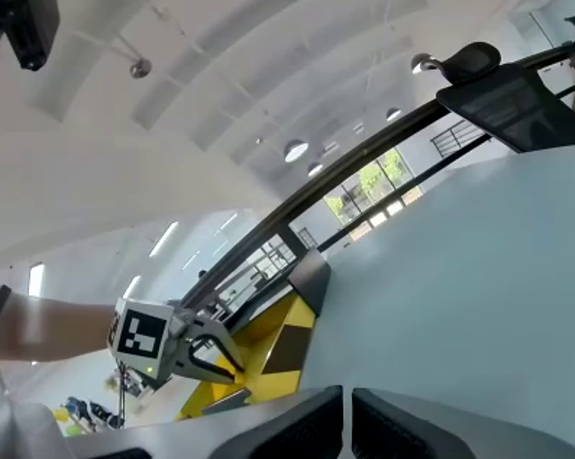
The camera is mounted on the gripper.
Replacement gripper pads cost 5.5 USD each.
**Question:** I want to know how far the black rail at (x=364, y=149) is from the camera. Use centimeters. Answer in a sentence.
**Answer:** The distance between the lens and the black rail at (x=364, y=149) is 77.2 cm.

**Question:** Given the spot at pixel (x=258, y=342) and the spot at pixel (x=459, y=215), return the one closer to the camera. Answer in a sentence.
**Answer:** Of the spot at pixel (x=459, y=215) and the spot at pixel (x=258, y=342), the one nearer the lens is the spot at pixel (x=459, y=215).

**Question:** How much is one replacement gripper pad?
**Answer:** One replacement gripper pad costs 5.5 USD.

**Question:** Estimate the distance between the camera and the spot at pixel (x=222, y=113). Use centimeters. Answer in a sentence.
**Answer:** Measured from the camera, the spot at pixel (x=222, y=113) is 414.0 cm away.

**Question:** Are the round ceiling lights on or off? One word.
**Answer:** On

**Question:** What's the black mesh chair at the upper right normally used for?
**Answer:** It's normally used for sitting on.

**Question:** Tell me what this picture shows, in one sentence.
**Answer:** A tilted wide-angle view of a bright indoor space with a pale tabletop, a black and yellow object at its edge, a hand-held gripper with a black-and-white marker, and an office chair in the background.

